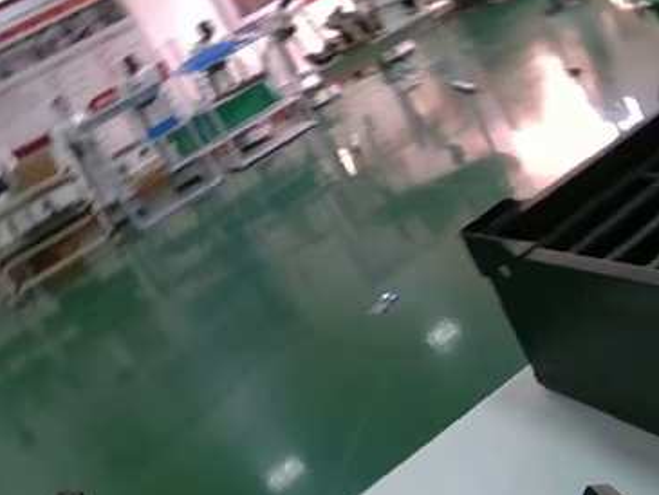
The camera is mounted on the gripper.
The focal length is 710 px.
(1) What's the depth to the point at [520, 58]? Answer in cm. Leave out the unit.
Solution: 523
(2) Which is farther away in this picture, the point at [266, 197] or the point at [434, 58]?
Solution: point at [434, 58]
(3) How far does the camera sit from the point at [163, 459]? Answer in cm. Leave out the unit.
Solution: 273
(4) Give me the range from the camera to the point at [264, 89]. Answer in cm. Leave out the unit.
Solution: 652
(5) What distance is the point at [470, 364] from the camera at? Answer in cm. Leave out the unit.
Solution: 236
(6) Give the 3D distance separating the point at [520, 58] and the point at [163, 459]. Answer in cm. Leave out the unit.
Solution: 392
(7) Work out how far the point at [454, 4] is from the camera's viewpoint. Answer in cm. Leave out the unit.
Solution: 741
